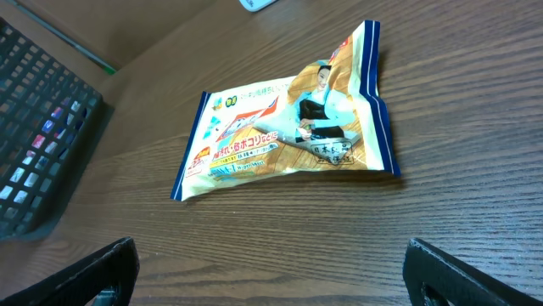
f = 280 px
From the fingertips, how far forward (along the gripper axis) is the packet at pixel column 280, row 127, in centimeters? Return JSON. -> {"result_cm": 11.7}
